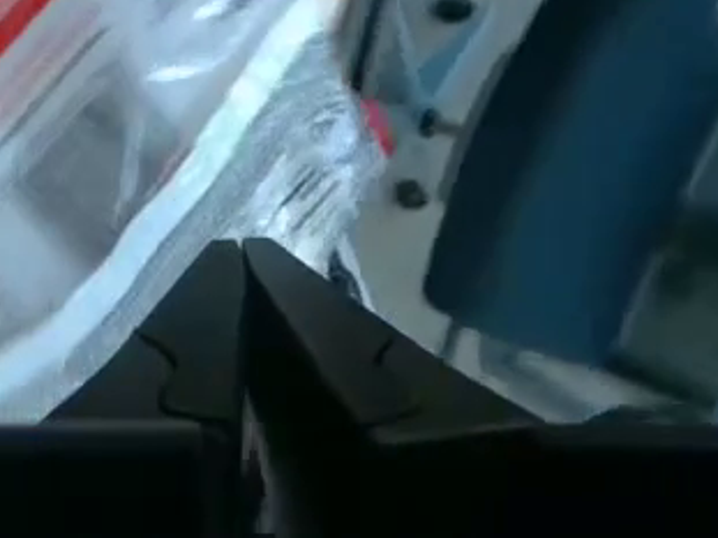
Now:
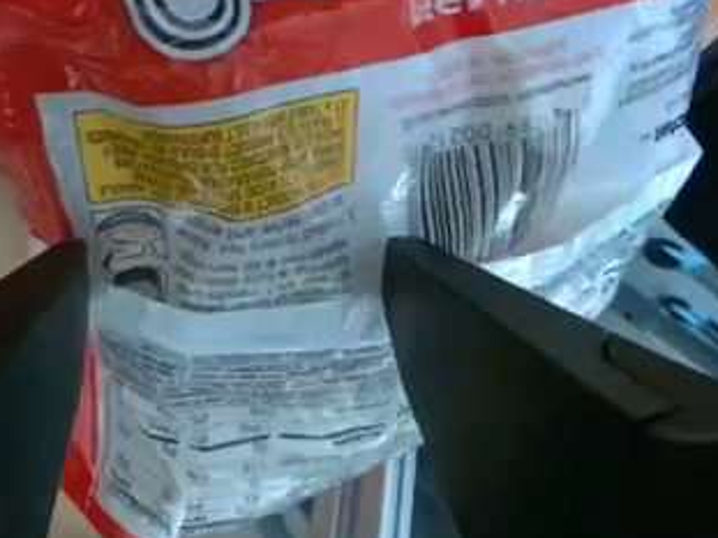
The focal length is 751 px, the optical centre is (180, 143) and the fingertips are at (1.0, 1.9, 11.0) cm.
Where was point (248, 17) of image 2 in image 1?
out of view
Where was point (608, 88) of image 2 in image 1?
[135, 20]
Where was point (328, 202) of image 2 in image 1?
out of view
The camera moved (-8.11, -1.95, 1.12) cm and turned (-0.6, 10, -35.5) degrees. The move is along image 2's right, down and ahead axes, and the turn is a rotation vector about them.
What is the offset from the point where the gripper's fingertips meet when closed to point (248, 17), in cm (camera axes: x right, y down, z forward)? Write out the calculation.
Same point in image 1: out of view, so can't triangulate
Depth ≈ 9.4 cm
Right of the camera = (x - centre x) · depth / focal length = (248 - 180) · 9.4 / 751 = 0.9 cm
Down from the camera = (y - centre y) · depth / focal length = (17 - 143) · 9.4 / 751 = -1.6 cm
From the fingertips = (right, down, depth) - fingertips = (0.9, -1.6, 9.4) - (1.0, 1.9, 11.0) = (-0.1, -3.5, -1.6) cm
Would the fingertips close on that exact spot? no
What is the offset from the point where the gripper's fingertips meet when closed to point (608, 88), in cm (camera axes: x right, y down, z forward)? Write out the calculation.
Same point in image 1: (135, 20)
Lens distortion: small
Corrected for the turn = (135, 20) rotated by (0.6, -10, 35.5) degrees = (94, -33)
Shift in x = 94 - 608 = -514 px
Pixels from centre = 94 - 180 = -86 px
Depth = (focal length · move right - pixels from centre · move ahead) / shift = (751 · (-8.11) - (-86) · 1.12) / (-514) = (-6090.61 - (-96.32)) / (-514) = -5994.29 / (-514) = 11.7 cm
Right of the camera = (x - centre x) · depth / focal length = (608 - 180) · 11.7 / 751 = 6.7 cm
Down from the camera = (y - centre y) · depth / focal length = (88 - 143) · 11.7 / 751 = -0.9 cm
From the fingertips = (right, down, depth) - fingertips = (6.7, -0.9, 11.7) - (1.0, 1.9, 11.0) = (5.7, -2.8, 0.7) cm
Would the fingertips close on that exact spot? no
